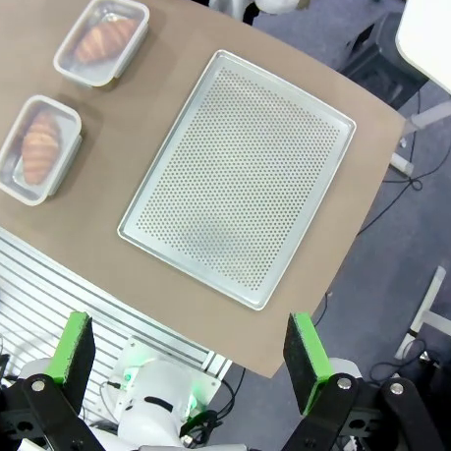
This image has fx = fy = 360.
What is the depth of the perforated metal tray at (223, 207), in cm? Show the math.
Physical size ≈ 30.5 cm
Edges: (166, 139), (311, 218)
Apparent size = sqrt((311 - 166)^2 + (218 - 139)^2) = 165 px
Depth = focal length * physical size / apparent size = 360 * 30.5 / 165 = 66.5 cm
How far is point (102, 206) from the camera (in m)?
0.660
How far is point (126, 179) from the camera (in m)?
0.656
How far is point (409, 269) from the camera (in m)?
1.470
